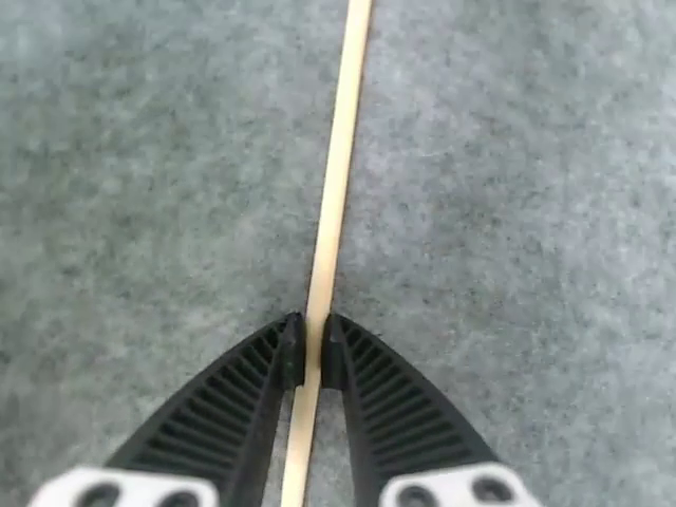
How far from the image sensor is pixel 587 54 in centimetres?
15.3

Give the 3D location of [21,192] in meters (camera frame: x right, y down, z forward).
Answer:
(-0.095, -0.018, 0.139)

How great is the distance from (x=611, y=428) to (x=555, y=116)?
0.10 meters

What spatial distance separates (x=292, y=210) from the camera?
14.6cm

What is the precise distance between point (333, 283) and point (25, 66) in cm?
11.2

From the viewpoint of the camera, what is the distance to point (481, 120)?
14.9cm

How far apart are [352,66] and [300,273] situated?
6.5 centimetres

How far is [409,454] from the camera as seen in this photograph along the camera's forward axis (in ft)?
0.28

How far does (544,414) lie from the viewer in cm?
14.3

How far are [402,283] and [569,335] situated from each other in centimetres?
5.3

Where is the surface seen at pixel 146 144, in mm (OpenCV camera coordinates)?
(-60, -33, 144)

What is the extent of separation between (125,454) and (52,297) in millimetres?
78

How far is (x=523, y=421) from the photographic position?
0.466 feet

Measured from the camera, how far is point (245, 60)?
5.79 inches

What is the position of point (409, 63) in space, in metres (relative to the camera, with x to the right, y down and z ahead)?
(0.020, -0.059, 0.149)

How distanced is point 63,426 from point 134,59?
0.362ft

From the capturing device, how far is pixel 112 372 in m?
0.14

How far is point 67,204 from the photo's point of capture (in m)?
0.14
